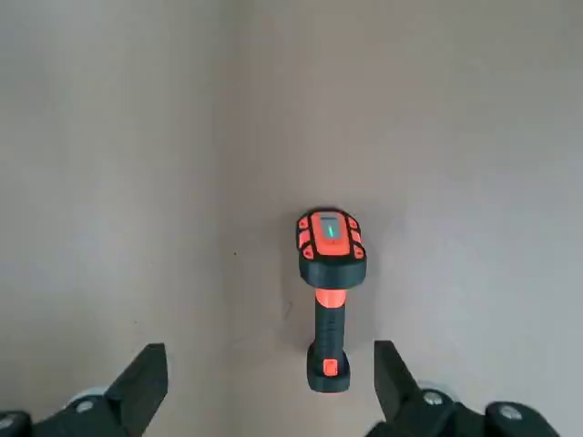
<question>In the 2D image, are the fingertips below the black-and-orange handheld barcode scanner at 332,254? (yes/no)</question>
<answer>Yes.</answer>
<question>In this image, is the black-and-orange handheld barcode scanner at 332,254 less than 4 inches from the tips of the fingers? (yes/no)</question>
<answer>No.</answer>
